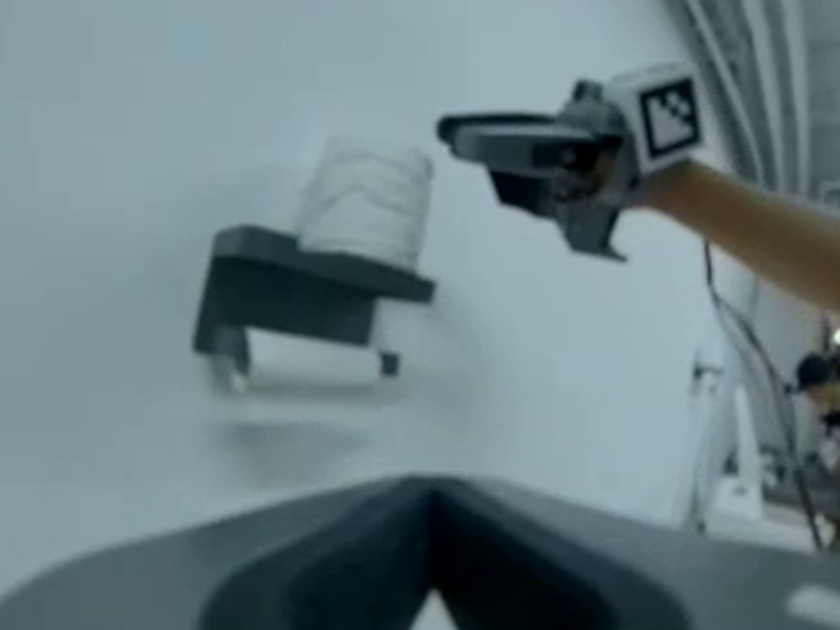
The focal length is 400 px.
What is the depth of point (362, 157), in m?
0.306
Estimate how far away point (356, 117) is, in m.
0.402
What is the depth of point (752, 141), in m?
2.053
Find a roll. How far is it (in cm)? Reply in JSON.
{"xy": [370, 205], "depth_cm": 29.9}
